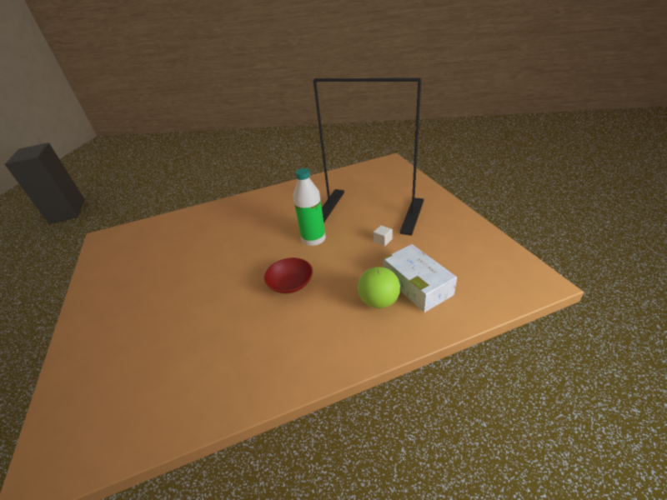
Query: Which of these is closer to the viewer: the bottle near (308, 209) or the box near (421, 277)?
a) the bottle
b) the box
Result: b
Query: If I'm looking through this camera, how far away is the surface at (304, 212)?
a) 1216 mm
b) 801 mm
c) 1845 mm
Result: b
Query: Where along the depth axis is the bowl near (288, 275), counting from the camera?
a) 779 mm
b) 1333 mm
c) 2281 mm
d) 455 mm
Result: a
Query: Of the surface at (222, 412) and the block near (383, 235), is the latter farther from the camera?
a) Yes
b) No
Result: a
